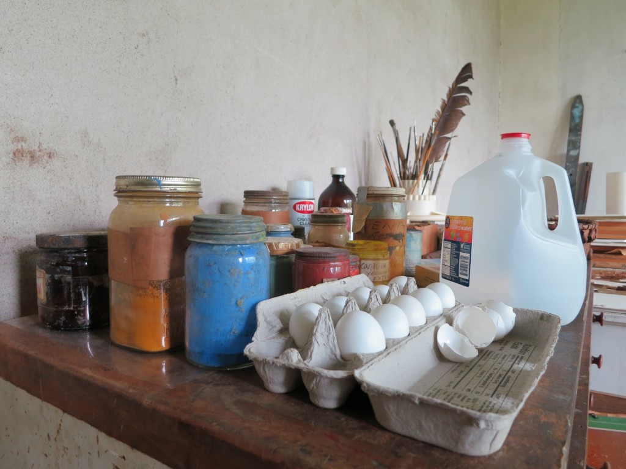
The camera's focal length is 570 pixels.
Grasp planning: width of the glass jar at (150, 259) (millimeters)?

76 millimeters.

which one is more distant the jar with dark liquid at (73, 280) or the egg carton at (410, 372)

The jar with dark liquid.

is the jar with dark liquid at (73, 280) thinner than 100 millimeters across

Yes.

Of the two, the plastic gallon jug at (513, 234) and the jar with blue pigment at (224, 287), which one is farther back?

The plastic gallon jug.

